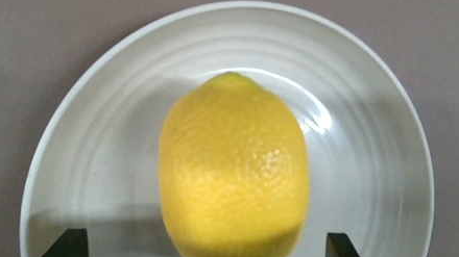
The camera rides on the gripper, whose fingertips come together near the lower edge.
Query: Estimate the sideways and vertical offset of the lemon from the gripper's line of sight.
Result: Correction is 1.0 centimeters to the right and 4.3 centimeters up.
